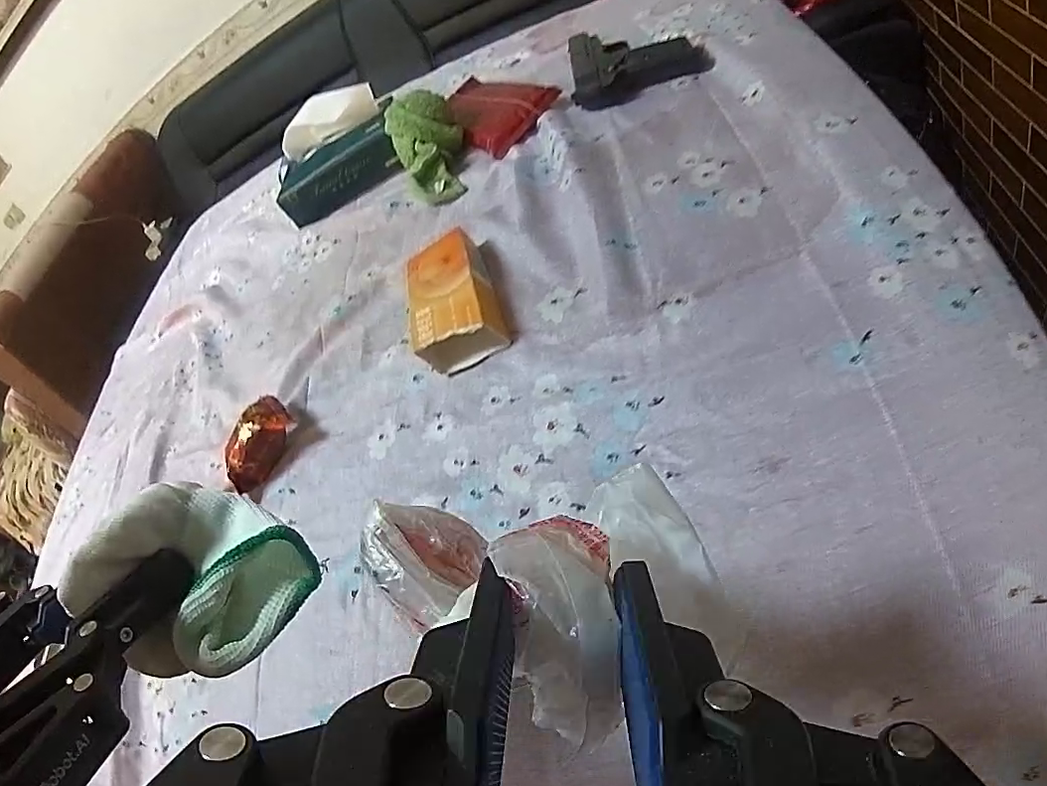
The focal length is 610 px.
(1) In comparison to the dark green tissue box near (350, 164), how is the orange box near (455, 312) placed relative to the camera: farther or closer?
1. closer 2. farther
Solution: 1
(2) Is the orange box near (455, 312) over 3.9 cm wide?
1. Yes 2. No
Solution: 1
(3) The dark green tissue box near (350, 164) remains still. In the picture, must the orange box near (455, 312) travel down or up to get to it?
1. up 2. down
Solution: 1
